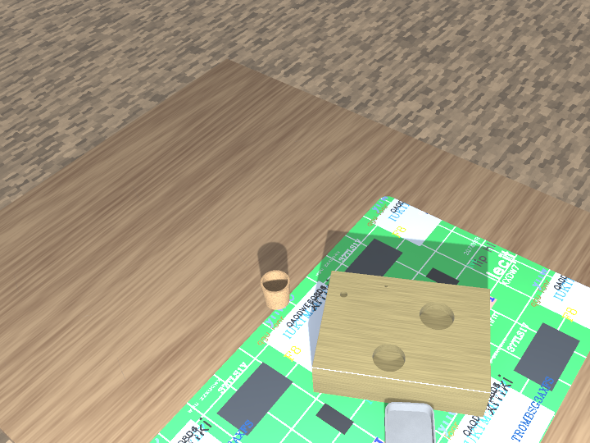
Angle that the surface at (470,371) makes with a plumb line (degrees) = 90
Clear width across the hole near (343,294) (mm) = 10
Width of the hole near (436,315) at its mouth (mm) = 45
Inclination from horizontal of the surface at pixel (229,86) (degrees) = 0
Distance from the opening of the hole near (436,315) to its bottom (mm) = 16
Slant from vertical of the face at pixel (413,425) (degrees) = 90
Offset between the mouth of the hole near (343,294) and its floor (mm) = 7
